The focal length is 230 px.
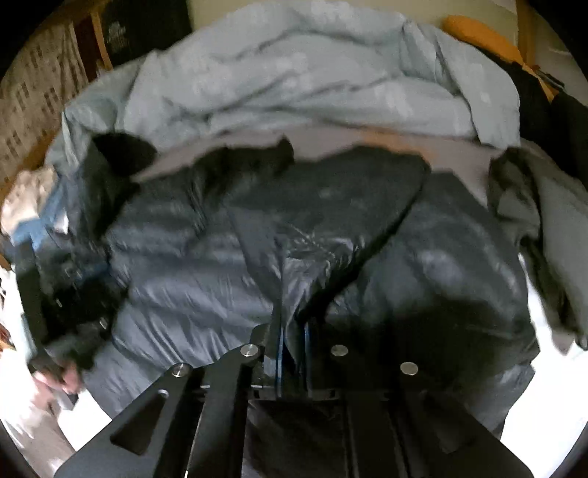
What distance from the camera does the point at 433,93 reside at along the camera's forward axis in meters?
0.300

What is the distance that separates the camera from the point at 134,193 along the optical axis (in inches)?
12.25

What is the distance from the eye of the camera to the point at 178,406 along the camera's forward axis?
4.7cm

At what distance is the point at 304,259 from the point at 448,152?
350 mm

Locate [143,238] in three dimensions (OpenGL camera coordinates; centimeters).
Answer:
(-19.5, 1.2, -24.4)

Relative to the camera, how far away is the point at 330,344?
83 millimetres

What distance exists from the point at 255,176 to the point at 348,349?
230 mm

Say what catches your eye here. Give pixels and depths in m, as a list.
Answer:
- jacket (228,279): 0.194 m

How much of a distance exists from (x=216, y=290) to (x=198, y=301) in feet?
0.066

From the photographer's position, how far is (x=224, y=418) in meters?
0.045

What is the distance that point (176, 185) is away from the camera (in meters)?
0.291

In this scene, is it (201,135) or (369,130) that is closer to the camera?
(369,130)

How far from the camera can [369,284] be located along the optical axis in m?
0.148

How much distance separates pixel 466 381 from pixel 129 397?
26.2 centimetres

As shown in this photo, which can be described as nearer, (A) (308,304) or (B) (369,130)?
(A) (308,304)

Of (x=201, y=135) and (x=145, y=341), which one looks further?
(x=201, y=135)

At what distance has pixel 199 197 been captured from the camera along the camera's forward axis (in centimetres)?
26.8

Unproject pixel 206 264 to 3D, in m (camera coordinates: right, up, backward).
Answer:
(-0.086, -0.016, -0.208)
